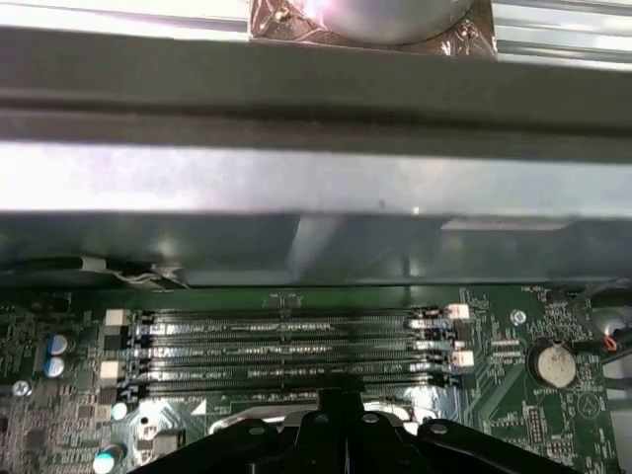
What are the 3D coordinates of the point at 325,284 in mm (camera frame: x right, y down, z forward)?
(5, 20, 187)

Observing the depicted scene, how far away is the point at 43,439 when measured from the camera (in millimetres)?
162

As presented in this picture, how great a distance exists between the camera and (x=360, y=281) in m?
0.188

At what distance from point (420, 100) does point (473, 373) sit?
162 millimetres

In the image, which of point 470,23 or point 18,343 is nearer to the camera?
point 18,343

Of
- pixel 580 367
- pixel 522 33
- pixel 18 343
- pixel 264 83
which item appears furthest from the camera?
pixel 522 33

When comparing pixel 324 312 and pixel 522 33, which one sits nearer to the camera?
pixel 324 312

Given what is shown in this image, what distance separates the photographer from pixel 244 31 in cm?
24.3

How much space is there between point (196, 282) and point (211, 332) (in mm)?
24

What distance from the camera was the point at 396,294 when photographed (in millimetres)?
192

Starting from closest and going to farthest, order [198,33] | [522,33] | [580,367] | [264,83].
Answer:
[264,83] → [580,367] → [198,33] → [522,33]

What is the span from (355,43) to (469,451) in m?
0.227

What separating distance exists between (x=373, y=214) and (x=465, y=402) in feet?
0.587

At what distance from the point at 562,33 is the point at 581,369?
0.229m

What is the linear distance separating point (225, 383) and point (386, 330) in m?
0.079

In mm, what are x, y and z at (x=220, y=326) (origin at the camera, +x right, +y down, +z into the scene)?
(-43, 38, 180)

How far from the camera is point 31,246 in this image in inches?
4.36

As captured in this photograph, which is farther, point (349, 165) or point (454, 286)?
point (454, 286)

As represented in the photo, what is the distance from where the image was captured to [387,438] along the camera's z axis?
10.1 cm

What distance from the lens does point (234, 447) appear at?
3.78 inches

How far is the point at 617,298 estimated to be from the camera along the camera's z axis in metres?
0.225

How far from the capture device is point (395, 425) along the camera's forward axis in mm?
118

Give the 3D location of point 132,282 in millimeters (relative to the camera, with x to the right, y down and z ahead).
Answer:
(-75, 17, 162)
